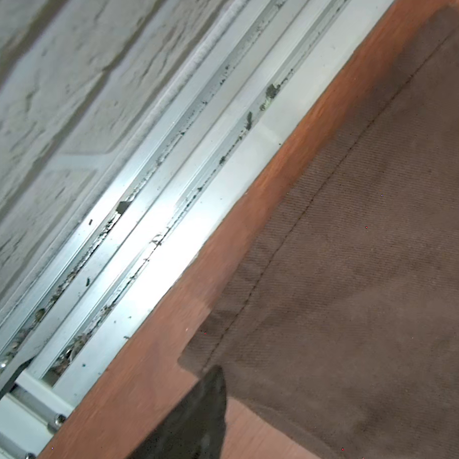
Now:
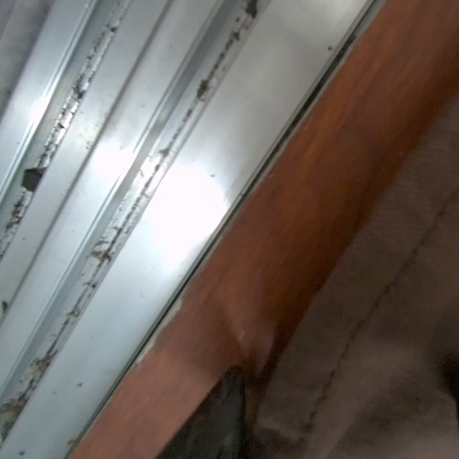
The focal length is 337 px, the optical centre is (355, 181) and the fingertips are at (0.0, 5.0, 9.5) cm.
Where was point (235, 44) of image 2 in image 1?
[239, 141]
